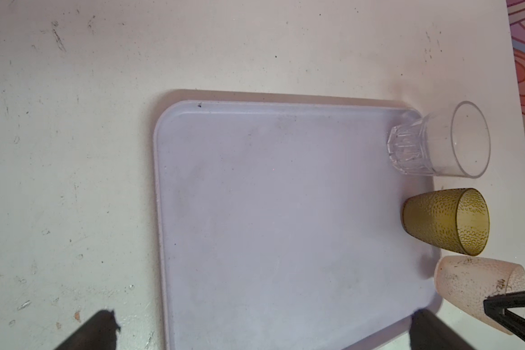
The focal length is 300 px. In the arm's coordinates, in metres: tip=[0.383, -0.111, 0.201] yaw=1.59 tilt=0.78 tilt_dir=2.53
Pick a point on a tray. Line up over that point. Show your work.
Tray: pixel (297, 273)
Spot straight below the gripper: (149, 251)
Offset right in the picture ≈ 0.151 m
Offset up in the picture ≈ -0.032 m
Picture right, in the arm's axes = (cos(yaw), sin(yaw)) = (cos(1.59), sin(1.59)) = (-0.019, 1.000)
Picture up, in the arm's axes = (-sin(yaw), cos(yaw)) = (-1.000, -0.019)
Move = offset right × picture right + offset up × picture up = 0.151 × (-0.019, 1.000) + (-0.032) × (-1.000, -0.019) = (0.029, 0.152) m
Goal = tip + move = (0.383, -0.111) + (0.029, 0.152) = (0.412, 0.041) m
Length of the move = √(0.029² + 0.152²) = 0.155 m
Lined up before the move (within 0.02 m)? 0.155 ≥ 0.02, so no
